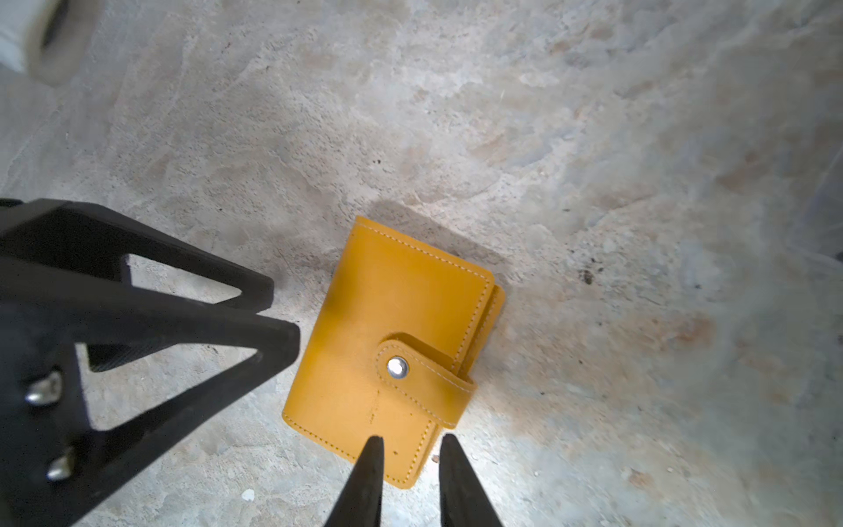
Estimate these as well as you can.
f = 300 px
How big is the strap seen at (431, 387) along its longest side?
4.5 cm
Grasp planning: width of the strap seen at (431, 387)?
2.0 cm
How wide does the hand have to open to take the mustard-yellow booklet wallet seen at (411, 308)?
8.1 cm
